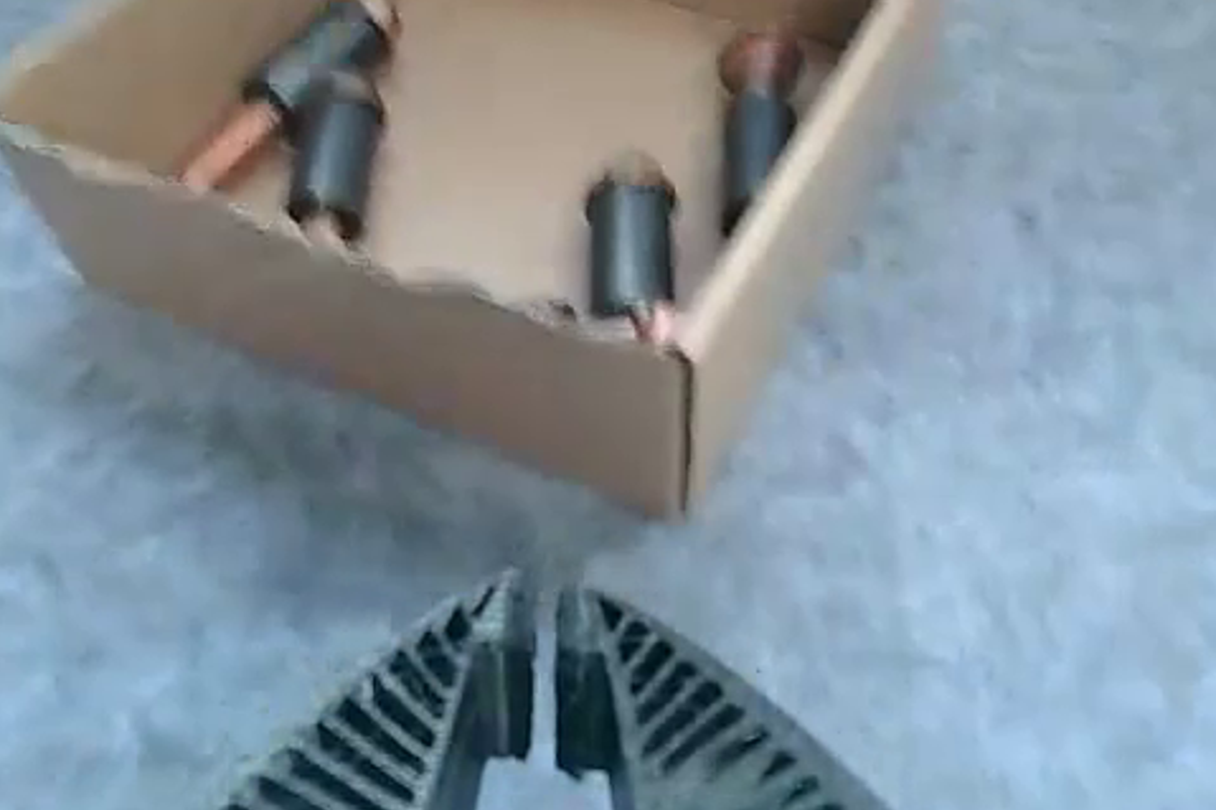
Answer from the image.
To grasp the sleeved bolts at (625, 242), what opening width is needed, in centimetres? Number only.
1.7
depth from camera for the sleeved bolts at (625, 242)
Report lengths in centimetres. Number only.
23.3
